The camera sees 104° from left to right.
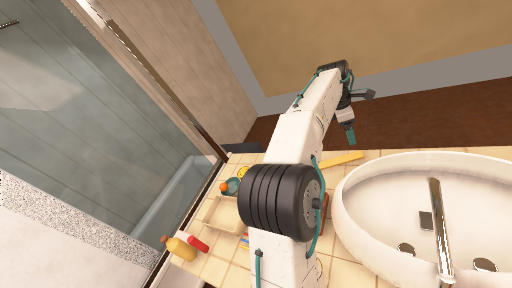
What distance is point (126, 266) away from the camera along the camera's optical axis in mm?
1161

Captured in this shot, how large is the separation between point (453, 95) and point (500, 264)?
207.0 centimetres

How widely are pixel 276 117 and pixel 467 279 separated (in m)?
2.768

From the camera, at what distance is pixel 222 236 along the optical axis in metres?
0.873

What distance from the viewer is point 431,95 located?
1.998m

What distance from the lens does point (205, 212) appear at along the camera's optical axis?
102.7 centimetres

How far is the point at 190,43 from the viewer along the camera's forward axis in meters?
2.346

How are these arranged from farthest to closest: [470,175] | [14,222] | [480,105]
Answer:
[480,105], [14,222], [470,175]

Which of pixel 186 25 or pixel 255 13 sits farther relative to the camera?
pixel 255 13

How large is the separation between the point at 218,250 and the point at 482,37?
3.123 metres

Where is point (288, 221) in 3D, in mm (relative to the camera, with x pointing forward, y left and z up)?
(255, -41, -99)

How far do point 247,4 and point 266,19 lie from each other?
0.308 metres

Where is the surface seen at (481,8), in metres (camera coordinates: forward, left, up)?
(1.889, -2.126, 1.277)

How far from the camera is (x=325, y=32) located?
8.324 feet

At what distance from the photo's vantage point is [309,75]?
10.003ft

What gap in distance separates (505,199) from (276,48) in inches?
113.65

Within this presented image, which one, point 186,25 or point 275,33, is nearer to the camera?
point 186,25

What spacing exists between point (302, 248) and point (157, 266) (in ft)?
4.497

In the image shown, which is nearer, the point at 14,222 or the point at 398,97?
the point at 14,222

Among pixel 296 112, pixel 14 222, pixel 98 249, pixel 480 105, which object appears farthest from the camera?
pixel 480 105

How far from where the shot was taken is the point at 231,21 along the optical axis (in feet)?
9.495

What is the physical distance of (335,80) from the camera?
0.489 m

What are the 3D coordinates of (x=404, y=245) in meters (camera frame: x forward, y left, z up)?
(0.459, -0.340, -0.233)
